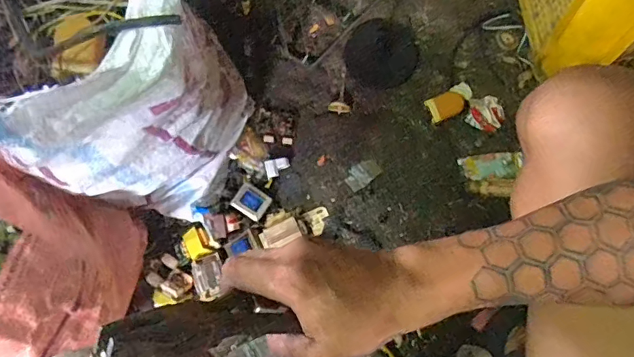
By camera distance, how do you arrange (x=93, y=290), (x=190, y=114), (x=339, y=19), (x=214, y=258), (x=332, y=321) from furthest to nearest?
(x=339, y=19) → (x=214, y=258) → (x=93, y=290) → (x=190, y=114) → (x=332, y=321)

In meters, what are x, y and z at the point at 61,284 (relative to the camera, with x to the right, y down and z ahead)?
(-0.270, 0.112, 0.519)

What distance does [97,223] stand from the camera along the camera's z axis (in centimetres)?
65.2

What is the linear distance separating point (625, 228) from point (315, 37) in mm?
624

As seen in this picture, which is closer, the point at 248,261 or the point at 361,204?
the point at 248,261

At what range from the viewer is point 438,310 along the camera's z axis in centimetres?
28.3

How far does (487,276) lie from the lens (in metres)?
0.281

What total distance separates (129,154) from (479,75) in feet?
1.794

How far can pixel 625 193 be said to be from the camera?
0.913 ft

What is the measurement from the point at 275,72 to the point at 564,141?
1.802 feet

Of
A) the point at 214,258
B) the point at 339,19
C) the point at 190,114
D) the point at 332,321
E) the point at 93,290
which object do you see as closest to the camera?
the point at 332,321

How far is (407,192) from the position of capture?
0.735 meters

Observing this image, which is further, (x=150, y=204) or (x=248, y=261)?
(x=150, y=204)

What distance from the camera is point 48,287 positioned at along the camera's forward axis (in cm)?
50.3

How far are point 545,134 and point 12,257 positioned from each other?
48.5 cm

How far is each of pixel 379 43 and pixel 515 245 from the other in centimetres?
55.8

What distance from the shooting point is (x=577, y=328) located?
1.248 feet

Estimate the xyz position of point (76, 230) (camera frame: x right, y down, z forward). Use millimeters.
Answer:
(-291, 62, 591)

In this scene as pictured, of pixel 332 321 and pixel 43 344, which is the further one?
pixel 43 344

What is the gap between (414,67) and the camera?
0.775m

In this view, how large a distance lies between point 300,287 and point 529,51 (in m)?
0.655

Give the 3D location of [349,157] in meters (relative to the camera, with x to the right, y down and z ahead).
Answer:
(0.051, -0.033, 0.755)

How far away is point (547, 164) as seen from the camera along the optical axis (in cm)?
34.3
